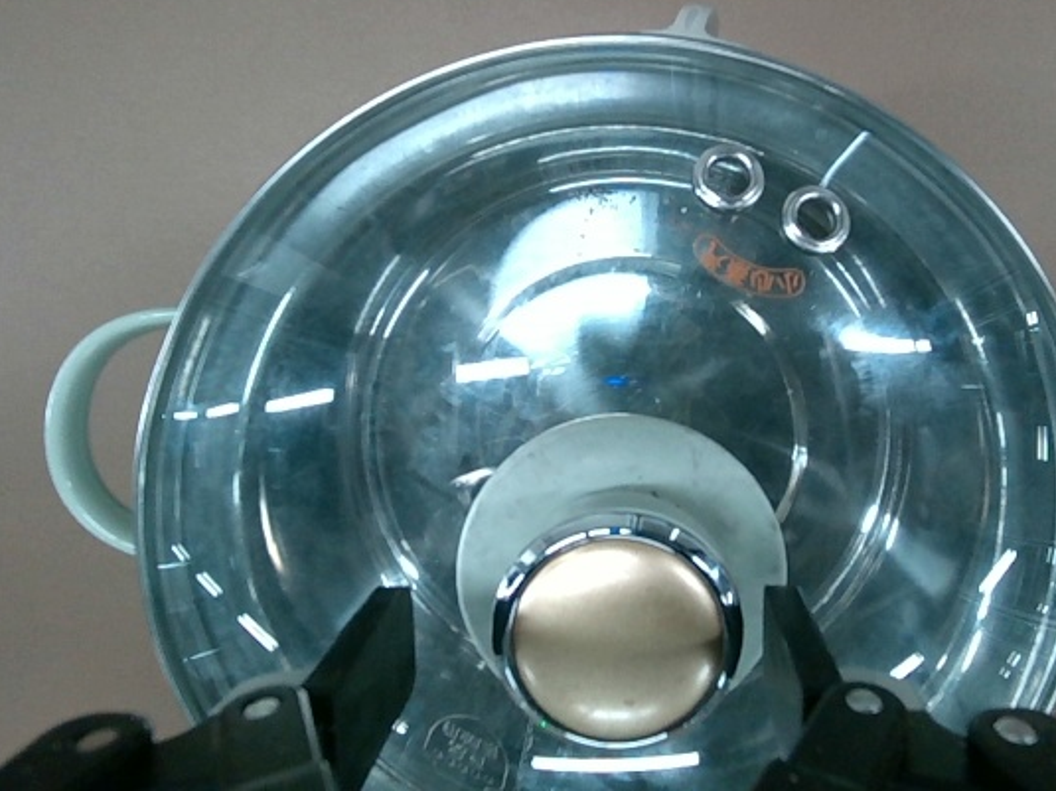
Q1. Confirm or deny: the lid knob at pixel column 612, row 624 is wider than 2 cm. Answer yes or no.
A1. yes

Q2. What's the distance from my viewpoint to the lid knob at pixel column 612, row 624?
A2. approximately 13.4 cm

